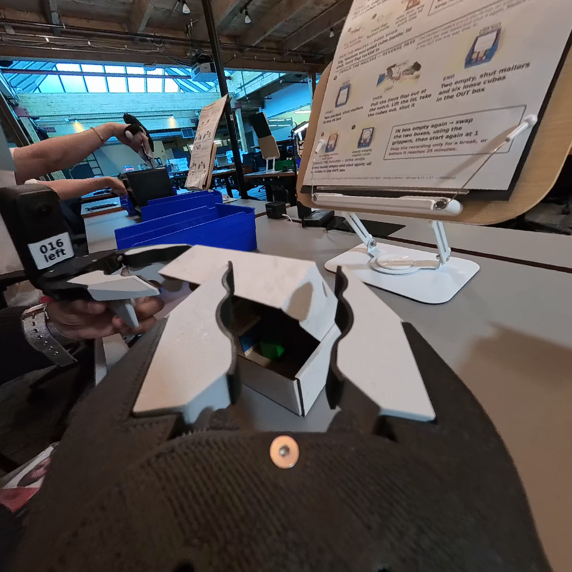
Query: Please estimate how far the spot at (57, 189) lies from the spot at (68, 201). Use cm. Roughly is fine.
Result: 180 centimeters
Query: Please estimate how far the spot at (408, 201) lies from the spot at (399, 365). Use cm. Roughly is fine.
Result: 27 centimeters
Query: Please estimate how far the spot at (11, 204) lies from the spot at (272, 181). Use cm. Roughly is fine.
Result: 294 centimeters
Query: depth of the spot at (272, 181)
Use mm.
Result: 2901 millimeters
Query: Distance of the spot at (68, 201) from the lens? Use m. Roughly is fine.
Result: 2.18 meters
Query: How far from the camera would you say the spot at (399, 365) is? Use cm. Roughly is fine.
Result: 7 centimeters
